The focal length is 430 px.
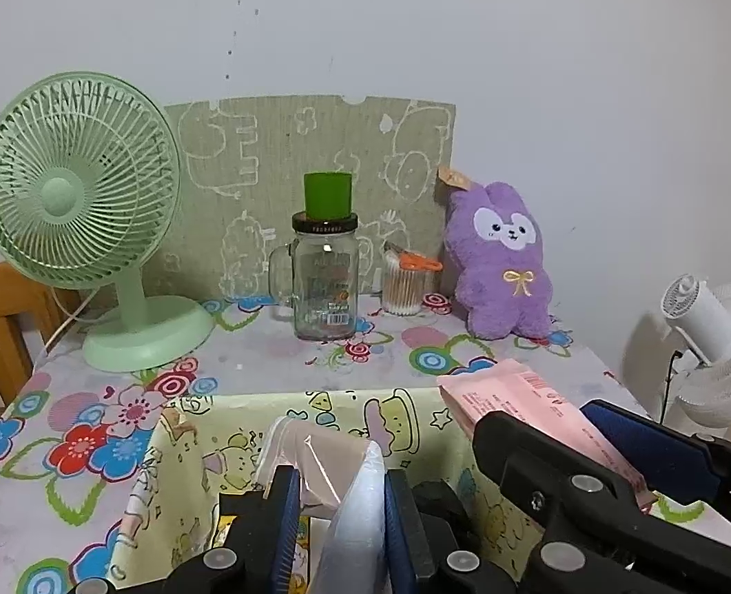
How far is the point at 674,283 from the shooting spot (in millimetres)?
612

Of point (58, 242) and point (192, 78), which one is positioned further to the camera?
point (192, 78)

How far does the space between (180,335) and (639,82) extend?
810 millimetres

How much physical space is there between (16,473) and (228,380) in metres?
0.235

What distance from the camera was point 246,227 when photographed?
56.6 cm

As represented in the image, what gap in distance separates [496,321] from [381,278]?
19.1cm

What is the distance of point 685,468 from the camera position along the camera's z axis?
0.291 ft

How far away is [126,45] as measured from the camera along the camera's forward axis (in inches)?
16.83

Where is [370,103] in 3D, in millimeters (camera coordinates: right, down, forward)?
(10, -261, 527)

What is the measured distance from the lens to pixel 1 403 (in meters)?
0.566

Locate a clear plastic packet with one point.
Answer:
(349, 550)

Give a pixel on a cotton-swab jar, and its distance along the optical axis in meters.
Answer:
(404, 288), 0.547 meters

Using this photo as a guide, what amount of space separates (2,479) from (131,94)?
354 millimetres

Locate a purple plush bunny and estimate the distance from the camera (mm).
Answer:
(504, 260), 506 mm

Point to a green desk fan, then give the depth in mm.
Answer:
(84, 219), 309 mm

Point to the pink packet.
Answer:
(532,412)

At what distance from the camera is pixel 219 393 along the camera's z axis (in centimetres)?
38.7

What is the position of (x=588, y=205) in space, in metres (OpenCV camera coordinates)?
(0.369, -0.164, 0.628)

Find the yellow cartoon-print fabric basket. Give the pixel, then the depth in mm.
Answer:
(194, 481), 217 mm

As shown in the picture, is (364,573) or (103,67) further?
(103,67)

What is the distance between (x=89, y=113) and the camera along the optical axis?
28.0 centimetres

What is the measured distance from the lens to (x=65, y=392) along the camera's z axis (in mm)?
367
